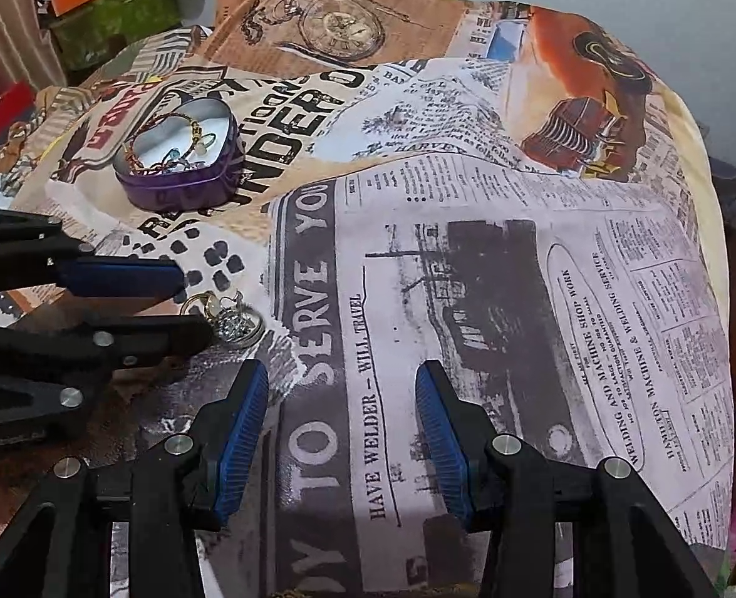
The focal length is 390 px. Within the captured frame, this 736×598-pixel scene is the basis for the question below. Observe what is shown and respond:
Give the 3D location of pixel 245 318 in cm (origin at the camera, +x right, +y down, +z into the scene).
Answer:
(-5.2, 0.9, 15.9)

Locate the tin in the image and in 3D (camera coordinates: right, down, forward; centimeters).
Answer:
(178,163), at (-13.4, -9.6, 23.9)

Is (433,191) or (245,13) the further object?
(245,13)

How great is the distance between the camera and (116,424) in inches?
4.50

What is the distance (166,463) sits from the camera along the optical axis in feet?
0.219

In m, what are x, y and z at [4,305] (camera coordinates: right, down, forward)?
(-0.250, 0.010, 0.179)

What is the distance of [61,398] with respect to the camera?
0.081 m

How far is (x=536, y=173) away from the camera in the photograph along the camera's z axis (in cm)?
24.8

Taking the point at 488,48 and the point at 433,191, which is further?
the point at 488,48

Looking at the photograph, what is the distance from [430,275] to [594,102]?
0.408 meters

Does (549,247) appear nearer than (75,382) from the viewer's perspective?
No

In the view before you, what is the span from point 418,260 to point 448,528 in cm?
12.3

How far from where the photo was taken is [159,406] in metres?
0.123

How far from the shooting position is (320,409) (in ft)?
0.436

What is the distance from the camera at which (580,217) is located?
0.217 metres

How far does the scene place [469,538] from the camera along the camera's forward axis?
106 mm

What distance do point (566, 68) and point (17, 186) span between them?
3.280ft

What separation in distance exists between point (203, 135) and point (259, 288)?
165 mm
